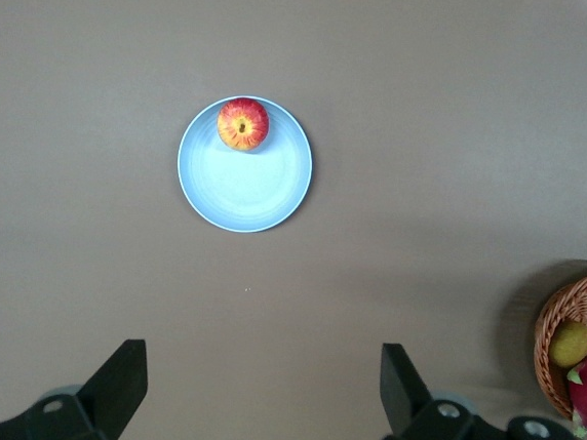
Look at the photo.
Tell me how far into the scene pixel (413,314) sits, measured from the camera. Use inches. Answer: roughly 24.4 in
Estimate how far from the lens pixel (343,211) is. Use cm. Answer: roughly 60.7 cm
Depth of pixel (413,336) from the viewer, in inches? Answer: roughly 24.6 in
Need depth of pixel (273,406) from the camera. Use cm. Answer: roughly 65.0 cm
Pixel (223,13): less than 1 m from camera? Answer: yes
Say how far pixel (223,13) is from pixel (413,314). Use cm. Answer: roughly 53.8 cm
